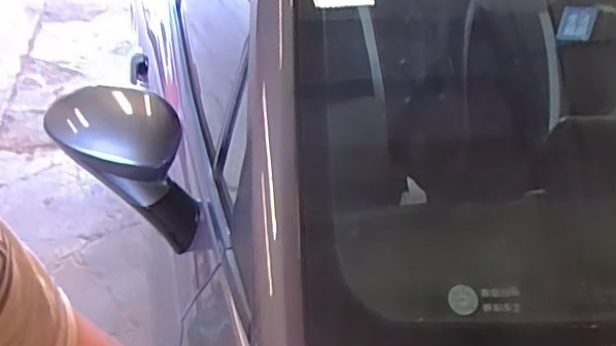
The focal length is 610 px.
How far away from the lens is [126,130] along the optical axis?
91.9 centimetres

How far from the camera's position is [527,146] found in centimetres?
191.2

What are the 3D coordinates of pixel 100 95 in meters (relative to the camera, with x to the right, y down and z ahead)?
(-0.320, -0.120, 0.939)

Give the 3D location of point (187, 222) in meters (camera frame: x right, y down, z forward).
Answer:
(-0.183, 0.076, 0.930)

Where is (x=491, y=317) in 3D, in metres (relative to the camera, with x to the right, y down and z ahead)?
(0.215, 0.169, 0.713)

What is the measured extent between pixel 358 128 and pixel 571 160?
0.690 metres

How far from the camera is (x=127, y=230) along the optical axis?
99.86 inches

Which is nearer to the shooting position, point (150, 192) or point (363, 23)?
point (150, 192)

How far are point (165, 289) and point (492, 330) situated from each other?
1935mm

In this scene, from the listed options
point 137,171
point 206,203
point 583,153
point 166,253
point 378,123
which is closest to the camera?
point 137,171

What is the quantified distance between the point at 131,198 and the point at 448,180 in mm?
1400

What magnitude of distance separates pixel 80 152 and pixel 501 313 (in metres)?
0.610

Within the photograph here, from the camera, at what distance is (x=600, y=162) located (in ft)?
5.718

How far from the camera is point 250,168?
0.948m

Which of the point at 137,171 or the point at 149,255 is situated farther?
the point at 149,255

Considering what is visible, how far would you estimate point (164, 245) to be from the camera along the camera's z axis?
2431mm

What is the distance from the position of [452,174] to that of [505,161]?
19.9cm

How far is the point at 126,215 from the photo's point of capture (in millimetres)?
2604

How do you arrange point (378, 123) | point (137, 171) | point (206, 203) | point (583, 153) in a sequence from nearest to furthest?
point (137, 171)
point (206, 203)
point (583, 153)
point (378, 123)

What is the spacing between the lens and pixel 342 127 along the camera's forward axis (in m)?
2.141

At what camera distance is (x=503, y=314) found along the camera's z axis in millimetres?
714

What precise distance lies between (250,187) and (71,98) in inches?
12.38

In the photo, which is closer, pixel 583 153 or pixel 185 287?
pixel 583 153
